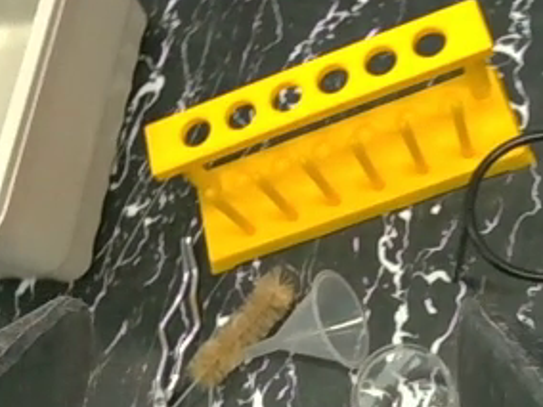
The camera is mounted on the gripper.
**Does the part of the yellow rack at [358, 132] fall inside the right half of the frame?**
yes

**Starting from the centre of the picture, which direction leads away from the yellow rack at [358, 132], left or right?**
left

